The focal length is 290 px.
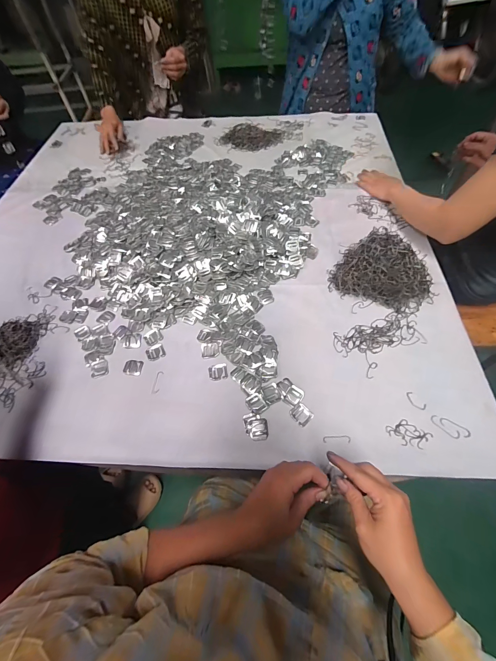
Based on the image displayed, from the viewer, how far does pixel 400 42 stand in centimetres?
101.2

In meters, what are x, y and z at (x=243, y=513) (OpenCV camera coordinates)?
(-0.005, 0.212, 0.333)

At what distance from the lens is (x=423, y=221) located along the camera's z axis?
0.66 metres

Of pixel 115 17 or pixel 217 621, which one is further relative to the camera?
pixel 115 17

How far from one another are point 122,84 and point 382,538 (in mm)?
1587

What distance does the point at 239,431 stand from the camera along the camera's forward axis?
489 millimetres

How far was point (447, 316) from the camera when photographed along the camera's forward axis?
1.959 ft

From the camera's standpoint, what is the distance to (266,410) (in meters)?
0.50

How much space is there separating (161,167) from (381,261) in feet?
2.45

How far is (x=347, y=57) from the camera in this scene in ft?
3.29

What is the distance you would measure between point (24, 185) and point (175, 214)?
0.60 m

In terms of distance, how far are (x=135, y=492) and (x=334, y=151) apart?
4.559ft

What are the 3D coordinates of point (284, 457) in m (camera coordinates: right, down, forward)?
(0.059, 0.204, 0.462)

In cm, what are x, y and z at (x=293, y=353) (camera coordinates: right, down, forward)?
(9.0, 4.4, 56.2)

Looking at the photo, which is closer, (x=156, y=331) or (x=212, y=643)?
(x=212, y=643)

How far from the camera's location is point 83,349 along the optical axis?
1.914 ft

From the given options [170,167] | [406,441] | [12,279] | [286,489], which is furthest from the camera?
[170,167]

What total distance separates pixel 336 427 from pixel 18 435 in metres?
0.54

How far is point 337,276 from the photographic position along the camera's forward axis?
24.36 inches

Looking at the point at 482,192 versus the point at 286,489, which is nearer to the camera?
the point at 286,489

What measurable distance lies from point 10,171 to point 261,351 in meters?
1.26

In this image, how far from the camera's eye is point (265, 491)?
1.126 ft

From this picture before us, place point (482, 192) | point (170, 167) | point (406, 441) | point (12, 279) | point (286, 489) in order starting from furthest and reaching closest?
1. point (170, 167)
2. point (12, 279)
3. point (482, 192)
4. point (406, 441)
5. point (286, 489)
